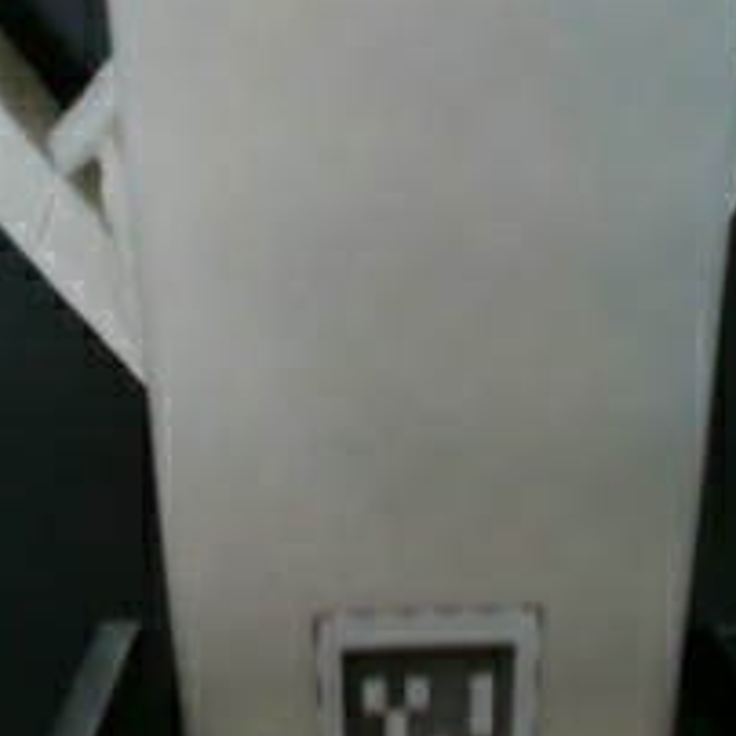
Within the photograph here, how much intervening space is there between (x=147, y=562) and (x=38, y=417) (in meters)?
0.056

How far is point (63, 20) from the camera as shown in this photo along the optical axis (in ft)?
0.677

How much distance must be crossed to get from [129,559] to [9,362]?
0.066m

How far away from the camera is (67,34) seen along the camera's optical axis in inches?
8.15

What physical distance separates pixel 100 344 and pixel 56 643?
3.42 inches

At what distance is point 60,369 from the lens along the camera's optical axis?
23.7 centimetres

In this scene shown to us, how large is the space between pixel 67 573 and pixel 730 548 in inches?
11.47

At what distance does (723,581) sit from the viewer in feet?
0.836

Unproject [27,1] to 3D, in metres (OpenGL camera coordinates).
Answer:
(-0.120, 0.072, -0.205)

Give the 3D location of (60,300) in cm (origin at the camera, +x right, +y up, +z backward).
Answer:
(-12.1, 1.5, -23.1)

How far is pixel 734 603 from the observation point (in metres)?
0.257

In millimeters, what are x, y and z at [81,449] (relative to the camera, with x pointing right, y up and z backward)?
(-119, -19, -243)

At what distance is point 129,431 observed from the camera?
0.241 m

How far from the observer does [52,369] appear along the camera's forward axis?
0.777ft

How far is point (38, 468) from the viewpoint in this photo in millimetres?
246

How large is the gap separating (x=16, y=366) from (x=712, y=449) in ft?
0.949

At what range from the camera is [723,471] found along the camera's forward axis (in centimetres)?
24.4
